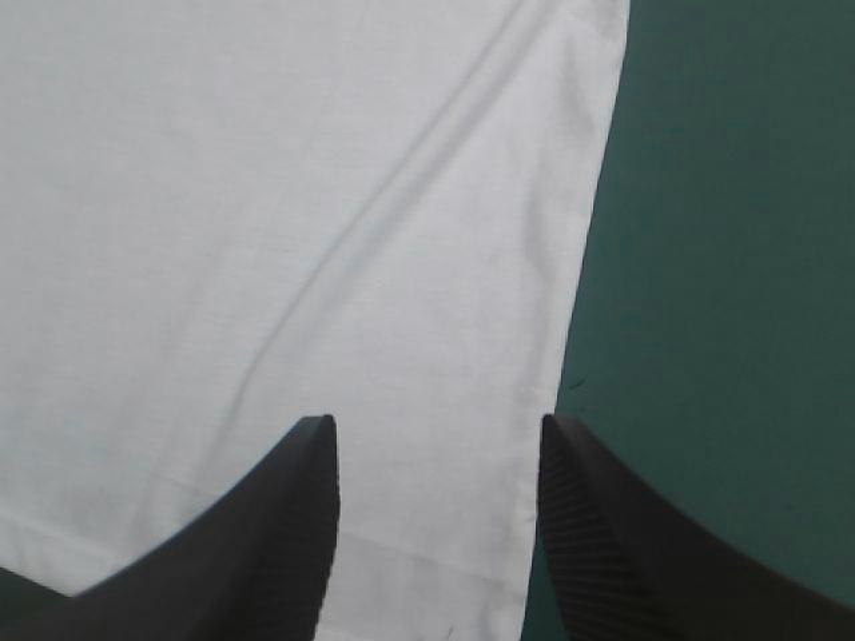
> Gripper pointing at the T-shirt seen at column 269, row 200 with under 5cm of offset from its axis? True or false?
False
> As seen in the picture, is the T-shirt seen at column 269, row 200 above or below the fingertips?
Above
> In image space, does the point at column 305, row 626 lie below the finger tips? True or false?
True
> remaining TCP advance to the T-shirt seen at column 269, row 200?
Roughly 0.207m
